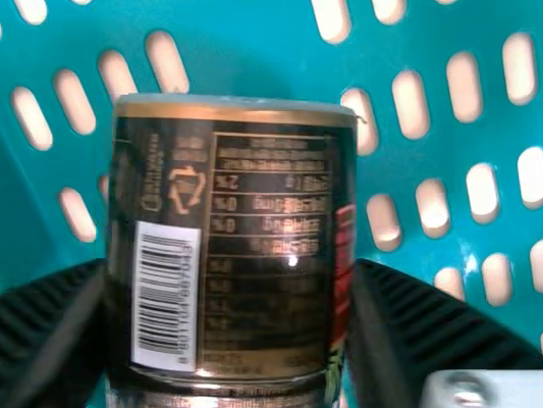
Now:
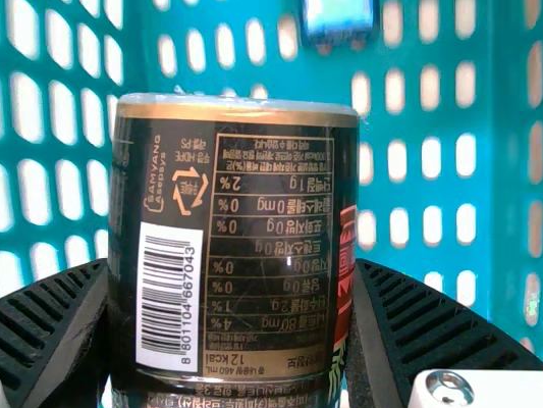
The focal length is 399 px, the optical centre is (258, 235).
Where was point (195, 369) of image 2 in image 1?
moved
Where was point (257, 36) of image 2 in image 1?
out of view
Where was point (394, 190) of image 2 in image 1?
[391, 43]
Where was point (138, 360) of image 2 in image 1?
moved
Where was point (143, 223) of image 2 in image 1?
moved
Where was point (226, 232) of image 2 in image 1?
moved
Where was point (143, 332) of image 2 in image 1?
moved
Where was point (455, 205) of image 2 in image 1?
[498, 42]
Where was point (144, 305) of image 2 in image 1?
moved
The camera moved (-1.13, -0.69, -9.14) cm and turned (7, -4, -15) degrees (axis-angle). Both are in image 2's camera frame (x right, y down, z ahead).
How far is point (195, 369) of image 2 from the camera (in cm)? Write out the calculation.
Match in image 1: it moved, so can't triangulate
Depth by eye ≈ 8.5 cm
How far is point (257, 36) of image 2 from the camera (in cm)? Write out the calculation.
Match in image 1: out of view, so can't triangulate
Depth by eye ≈ 22.0 cm
